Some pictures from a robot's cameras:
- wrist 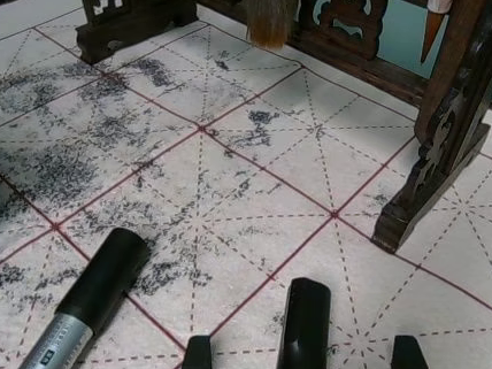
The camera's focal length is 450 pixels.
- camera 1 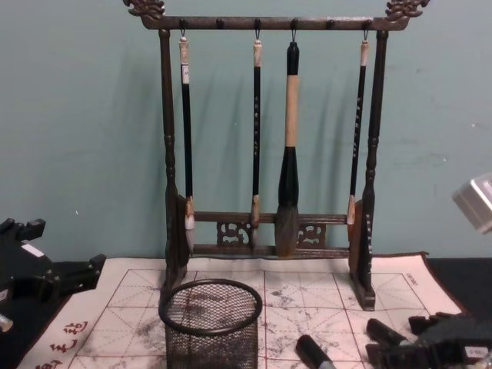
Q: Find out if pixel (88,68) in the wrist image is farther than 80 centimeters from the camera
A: No
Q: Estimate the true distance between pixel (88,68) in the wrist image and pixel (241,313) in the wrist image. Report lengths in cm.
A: Around 23.0 centimeters
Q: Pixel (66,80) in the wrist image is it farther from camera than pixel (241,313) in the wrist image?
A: Yes
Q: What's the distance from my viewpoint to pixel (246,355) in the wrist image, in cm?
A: Around 18.5 centimeters
